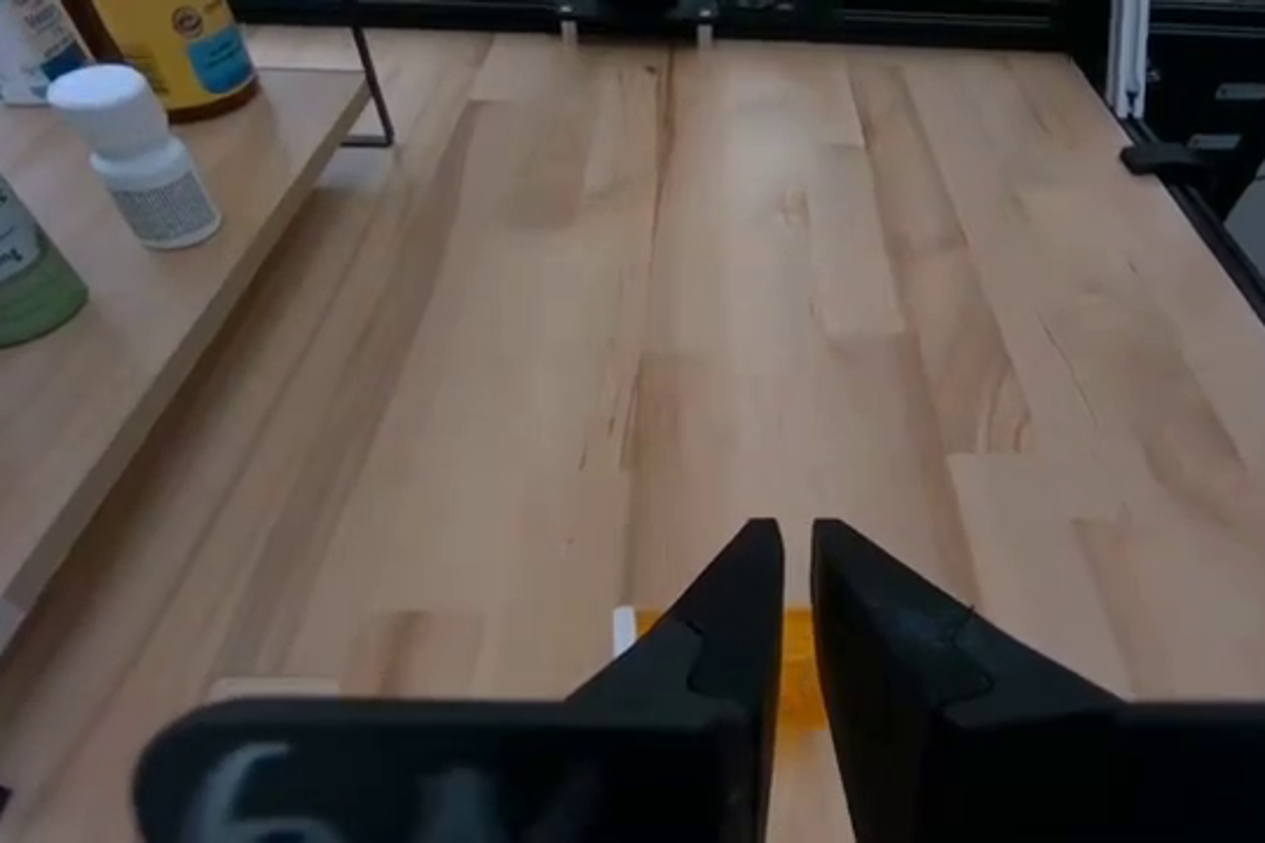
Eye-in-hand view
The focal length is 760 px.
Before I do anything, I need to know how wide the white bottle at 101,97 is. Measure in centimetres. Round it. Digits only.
3
